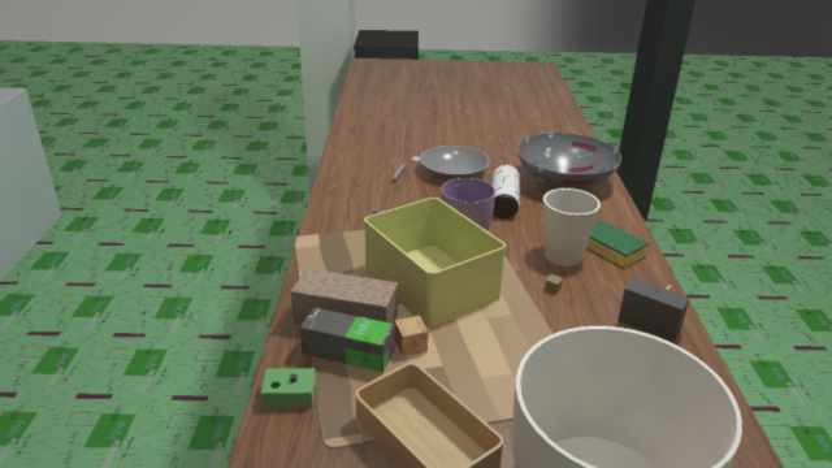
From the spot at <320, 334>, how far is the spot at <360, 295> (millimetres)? 83
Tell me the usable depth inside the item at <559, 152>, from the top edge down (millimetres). 67
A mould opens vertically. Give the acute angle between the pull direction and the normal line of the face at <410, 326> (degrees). 1
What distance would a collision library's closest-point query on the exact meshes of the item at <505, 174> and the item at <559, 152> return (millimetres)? 16
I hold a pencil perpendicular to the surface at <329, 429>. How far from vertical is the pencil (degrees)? 1
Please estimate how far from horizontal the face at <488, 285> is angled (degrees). 90
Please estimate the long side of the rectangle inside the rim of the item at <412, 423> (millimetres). 162
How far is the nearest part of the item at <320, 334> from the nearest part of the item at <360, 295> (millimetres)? 11
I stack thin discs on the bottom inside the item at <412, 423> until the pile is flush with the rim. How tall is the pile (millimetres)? 40
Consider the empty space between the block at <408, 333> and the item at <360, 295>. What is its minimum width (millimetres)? 11
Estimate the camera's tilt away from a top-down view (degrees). 59
